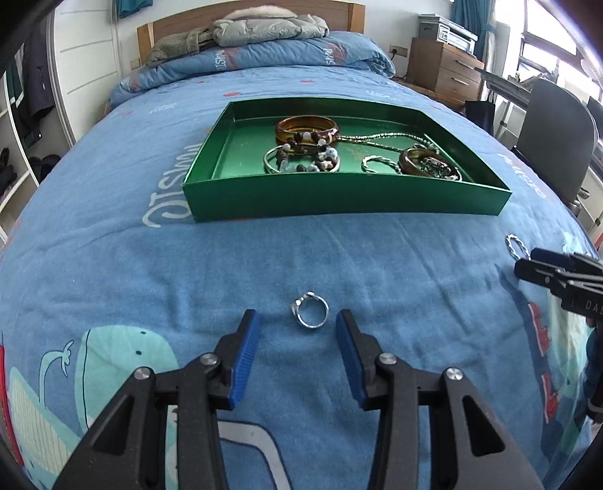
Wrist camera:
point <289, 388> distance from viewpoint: 10.0cm
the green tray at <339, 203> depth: 15.9cm
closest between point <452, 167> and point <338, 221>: point <338, 221>
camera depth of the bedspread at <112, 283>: 12.8cm
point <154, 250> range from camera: 14.4cm
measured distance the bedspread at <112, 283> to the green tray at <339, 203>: 17.6cm
